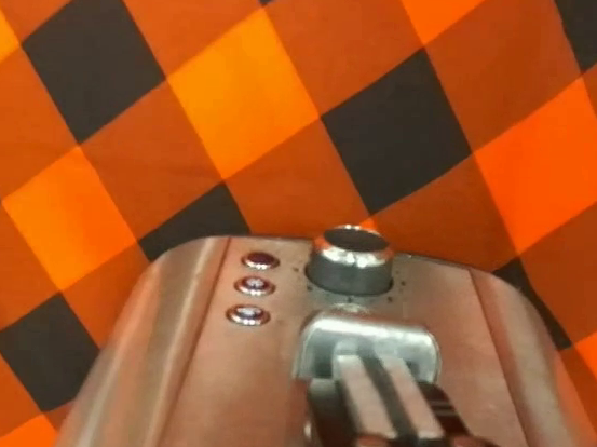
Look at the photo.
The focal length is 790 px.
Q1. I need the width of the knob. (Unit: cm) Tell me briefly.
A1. The width of the knob is 2.2 centimeters.

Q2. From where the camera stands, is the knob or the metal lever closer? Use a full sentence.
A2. Of the knob and the metal lever, nearest the camera position is the metal lever.

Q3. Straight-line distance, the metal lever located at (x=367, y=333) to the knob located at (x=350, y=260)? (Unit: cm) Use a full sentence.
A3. The distance separating the metal lever and the knob is roughly 4.7 centimeters.

